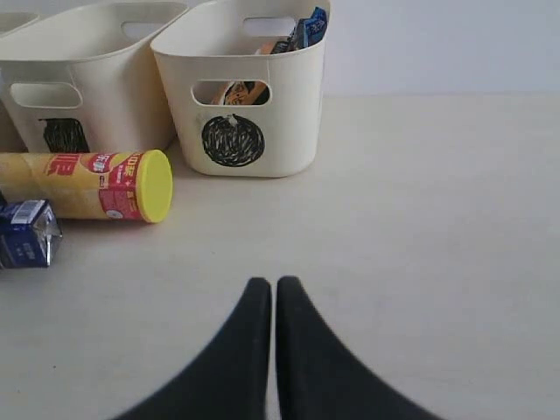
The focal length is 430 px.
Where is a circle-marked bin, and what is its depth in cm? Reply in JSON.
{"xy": [278, 129], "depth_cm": 44.3}
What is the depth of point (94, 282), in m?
0.373
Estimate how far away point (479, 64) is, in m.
0.617
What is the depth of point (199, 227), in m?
0.426
